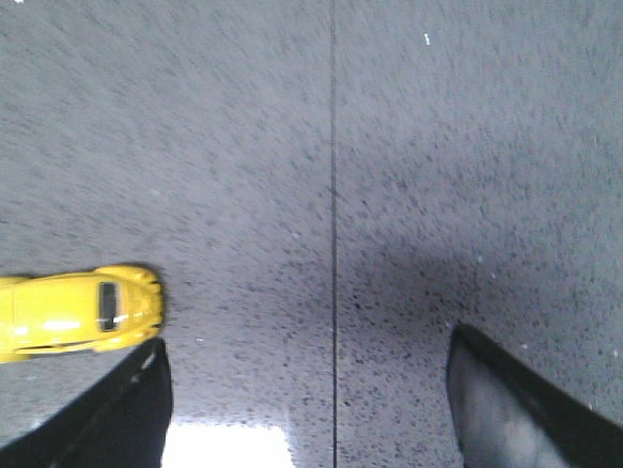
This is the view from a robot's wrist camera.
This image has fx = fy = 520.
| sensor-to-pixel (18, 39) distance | 33.6 centimetres |
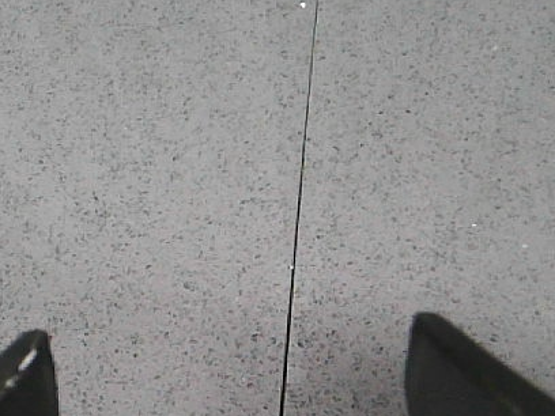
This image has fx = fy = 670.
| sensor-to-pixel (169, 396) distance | 33.9 centimetres |
